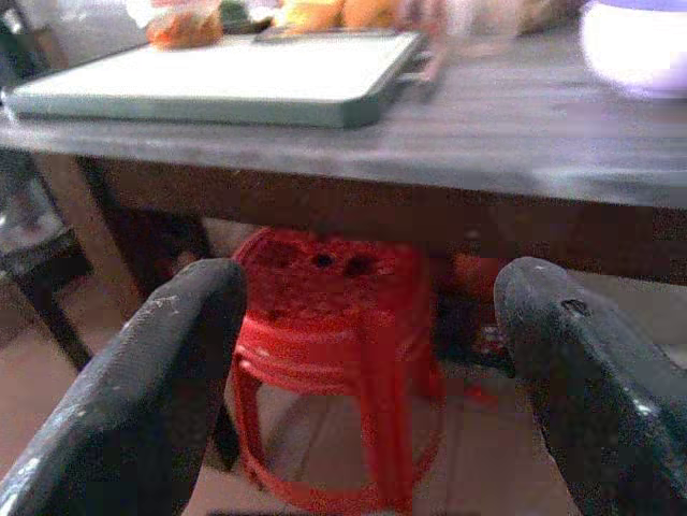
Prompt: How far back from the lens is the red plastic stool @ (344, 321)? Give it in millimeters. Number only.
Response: 503

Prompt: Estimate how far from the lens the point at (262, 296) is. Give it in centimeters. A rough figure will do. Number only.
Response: 55

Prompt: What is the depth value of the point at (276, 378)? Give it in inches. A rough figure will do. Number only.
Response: 21

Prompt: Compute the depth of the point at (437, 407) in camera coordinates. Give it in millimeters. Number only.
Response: 786

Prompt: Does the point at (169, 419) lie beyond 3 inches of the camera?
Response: no

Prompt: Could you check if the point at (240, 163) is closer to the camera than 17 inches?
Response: yes

